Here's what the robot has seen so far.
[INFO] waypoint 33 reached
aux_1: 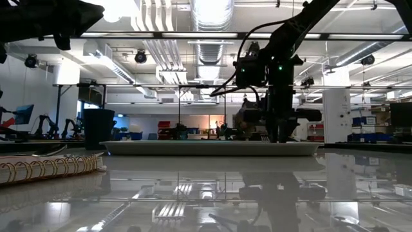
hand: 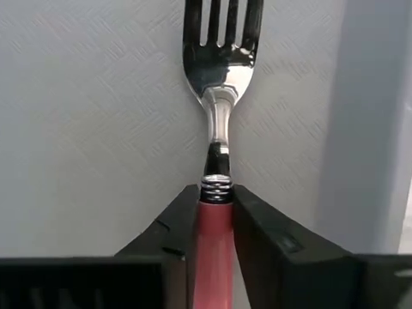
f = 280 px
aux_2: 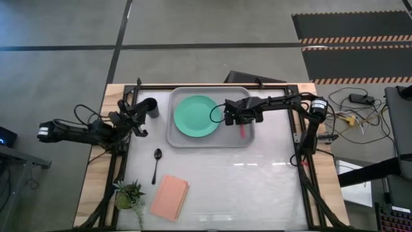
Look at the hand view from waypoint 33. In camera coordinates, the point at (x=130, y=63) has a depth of 10.5 centimeters.
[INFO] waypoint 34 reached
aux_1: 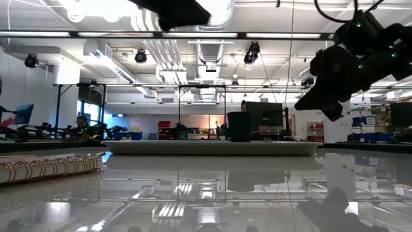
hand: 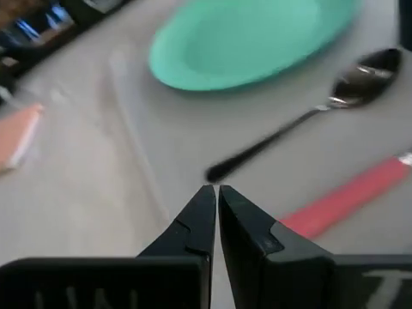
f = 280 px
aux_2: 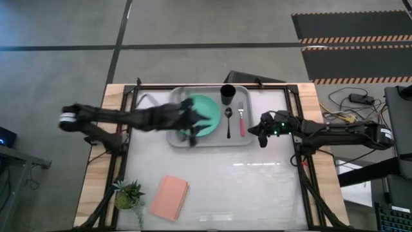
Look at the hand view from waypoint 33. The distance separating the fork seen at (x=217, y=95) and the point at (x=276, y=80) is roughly 2.4 centimeters.
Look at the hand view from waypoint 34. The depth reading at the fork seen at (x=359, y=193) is 17.1 centimeters.
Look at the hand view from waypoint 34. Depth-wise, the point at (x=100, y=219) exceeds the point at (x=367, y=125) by 4.8 centimeters.
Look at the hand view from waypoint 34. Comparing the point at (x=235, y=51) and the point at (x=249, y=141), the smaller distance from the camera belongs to the point at (x=249, y=141).
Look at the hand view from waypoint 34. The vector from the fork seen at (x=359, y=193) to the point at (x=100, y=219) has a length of 21.0 centimeters.
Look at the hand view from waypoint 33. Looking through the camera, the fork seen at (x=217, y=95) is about 10.1 centimeters away.
